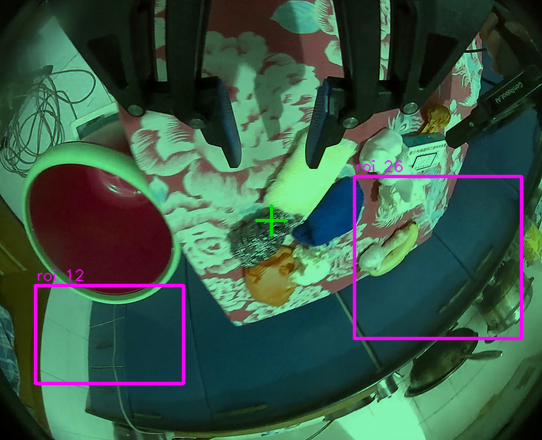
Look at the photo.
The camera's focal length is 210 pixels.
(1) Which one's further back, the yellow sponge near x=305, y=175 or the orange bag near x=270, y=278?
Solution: orange bag
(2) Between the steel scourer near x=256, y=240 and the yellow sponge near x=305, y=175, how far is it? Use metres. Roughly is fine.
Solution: 0.07
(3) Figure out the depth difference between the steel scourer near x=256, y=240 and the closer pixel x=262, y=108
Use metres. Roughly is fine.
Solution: 0.04
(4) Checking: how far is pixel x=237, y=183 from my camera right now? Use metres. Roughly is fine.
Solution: 0.18
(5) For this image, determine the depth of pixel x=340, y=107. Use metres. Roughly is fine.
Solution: 0.07
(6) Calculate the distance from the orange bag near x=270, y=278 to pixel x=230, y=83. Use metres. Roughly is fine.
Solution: 0.21
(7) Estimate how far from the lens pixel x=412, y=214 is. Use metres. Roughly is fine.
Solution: 0.34
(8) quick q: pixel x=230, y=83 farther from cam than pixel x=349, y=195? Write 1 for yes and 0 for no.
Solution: 0
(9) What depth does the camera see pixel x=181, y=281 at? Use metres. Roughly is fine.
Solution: 0.73
